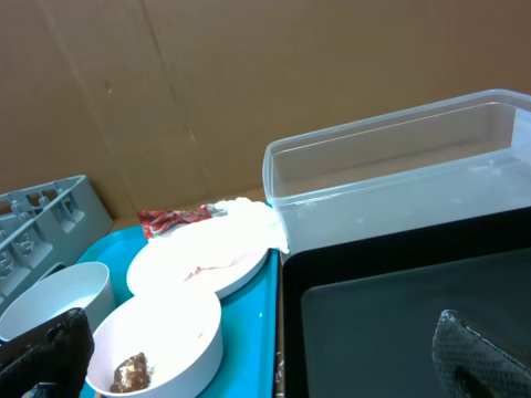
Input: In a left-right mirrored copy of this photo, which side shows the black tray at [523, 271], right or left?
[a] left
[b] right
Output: [a] left
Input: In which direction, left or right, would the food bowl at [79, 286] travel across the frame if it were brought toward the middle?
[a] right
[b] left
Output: [a] right
